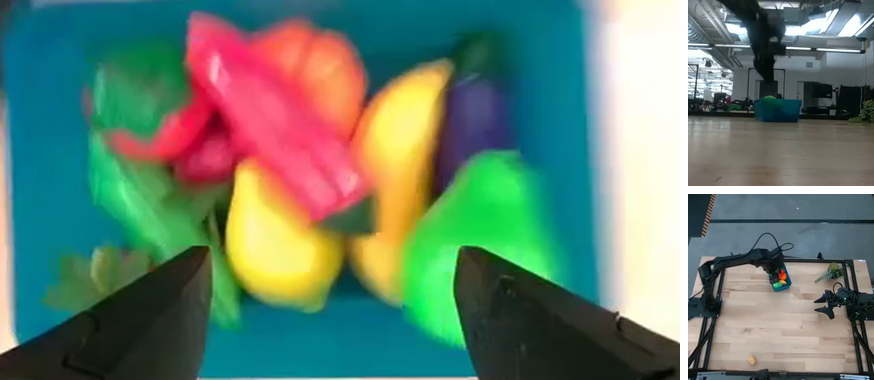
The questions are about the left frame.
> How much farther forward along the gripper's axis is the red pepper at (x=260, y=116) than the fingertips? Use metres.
Approx. 0.065 metres.
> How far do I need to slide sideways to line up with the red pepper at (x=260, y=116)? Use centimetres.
Left by 1.9 centimetres.
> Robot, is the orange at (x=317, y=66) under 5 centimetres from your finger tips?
No.
